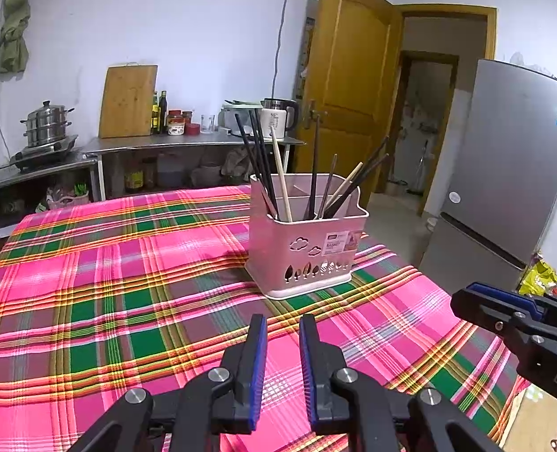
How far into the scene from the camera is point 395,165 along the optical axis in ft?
11.554

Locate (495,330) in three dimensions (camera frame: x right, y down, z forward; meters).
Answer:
(0.122, 0.055, 0.108)

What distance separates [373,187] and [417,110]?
1.457 m

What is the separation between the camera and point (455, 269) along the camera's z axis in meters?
1.047

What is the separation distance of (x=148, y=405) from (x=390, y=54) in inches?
89.78

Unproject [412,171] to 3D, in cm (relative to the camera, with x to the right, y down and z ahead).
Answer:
(200.6, -85.9, 370.4)

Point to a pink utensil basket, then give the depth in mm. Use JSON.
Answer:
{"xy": [309, 248], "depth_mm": 340}

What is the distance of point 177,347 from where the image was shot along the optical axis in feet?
0.840

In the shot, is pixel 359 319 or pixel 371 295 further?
pixel 371 295

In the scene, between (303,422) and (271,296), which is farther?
(271,296)

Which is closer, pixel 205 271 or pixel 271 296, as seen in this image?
pixel 271 296

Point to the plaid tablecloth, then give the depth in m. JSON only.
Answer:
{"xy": [112, 296], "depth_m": 0.303}

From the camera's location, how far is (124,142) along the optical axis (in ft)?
3.918

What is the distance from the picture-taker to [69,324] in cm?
24.4

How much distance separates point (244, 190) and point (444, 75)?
10.797 feet

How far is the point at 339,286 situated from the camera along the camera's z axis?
0.390 meters

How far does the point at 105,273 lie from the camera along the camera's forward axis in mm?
338

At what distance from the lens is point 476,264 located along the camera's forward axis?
946mm

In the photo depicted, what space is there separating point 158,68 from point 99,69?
37.8 centimetres
